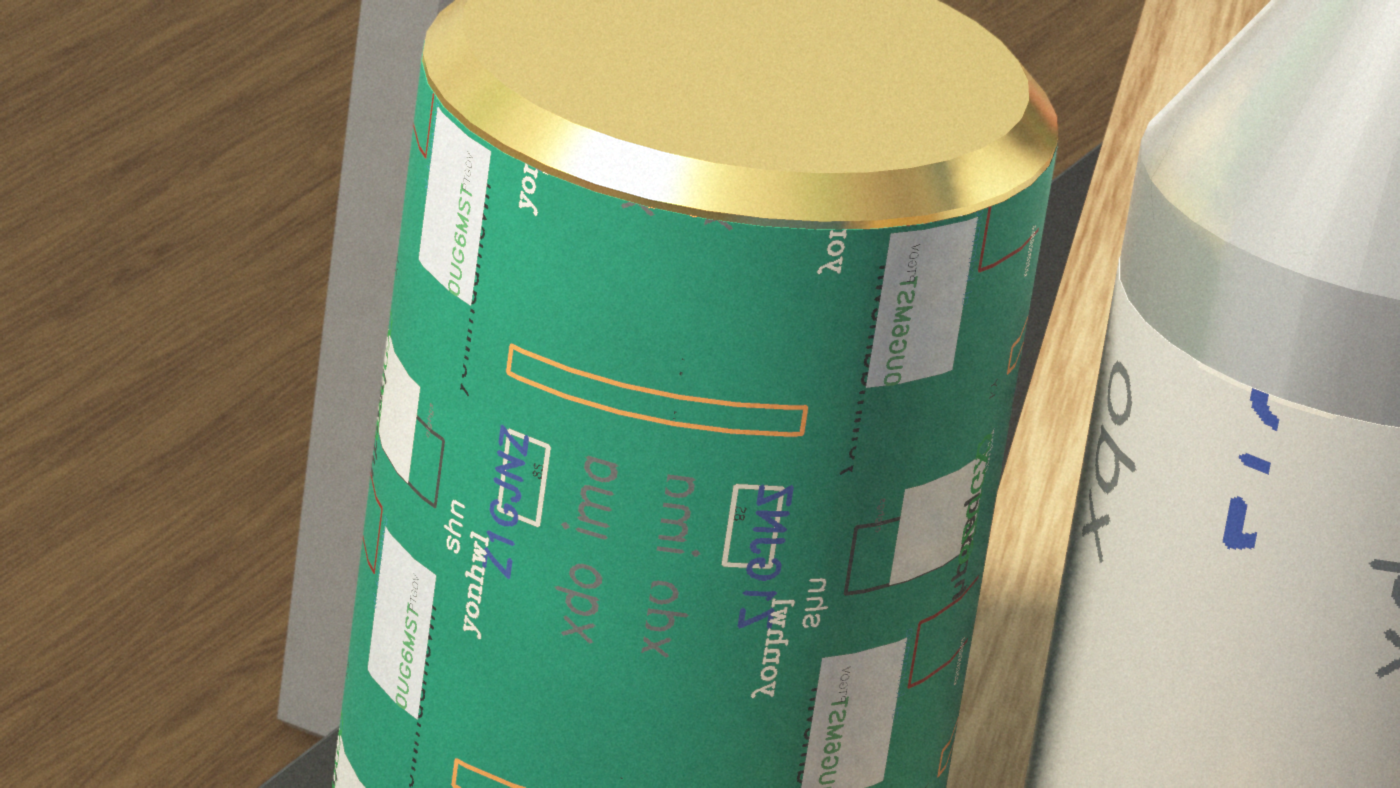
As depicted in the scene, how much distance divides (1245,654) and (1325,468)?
0.026 m

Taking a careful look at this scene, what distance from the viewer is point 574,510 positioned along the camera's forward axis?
0.686 m

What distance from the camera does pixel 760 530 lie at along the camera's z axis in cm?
68.4

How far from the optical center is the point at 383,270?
230.3cm

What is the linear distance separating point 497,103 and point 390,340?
4.2 cm

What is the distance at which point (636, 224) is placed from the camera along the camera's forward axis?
26.34 inches

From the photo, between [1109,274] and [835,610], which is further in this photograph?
[1109,274]

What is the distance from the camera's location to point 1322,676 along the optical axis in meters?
0.688

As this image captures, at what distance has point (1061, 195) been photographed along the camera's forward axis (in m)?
0.956

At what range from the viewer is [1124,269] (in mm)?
698

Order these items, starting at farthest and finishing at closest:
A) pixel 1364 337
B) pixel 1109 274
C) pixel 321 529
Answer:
pixel 321 529 > pixel 1109 274 > pixel 1364 337

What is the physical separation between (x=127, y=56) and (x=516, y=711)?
230.6cm

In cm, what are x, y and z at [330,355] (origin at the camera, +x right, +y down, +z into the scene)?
(-14.2, -1.5, 232.8)

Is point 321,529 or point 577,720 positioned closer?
point 577,720

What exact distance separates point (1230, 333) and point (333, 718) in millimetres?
1725

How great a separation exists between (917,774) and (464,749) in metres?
0.055

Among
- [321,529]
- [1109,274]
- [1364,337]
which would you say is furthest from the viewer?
[321,529]

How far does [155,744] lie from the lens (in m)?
2.376

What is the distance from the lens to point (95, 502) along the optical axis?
2552mm

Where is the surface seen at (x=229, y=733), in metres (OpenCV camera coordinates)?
(-0.186, 0.134, 2.391)

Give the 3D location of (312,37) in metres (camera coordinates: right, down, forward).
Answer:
(-0.194, -0.178, 3.034)

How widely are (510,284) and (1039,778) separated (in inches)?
3.75
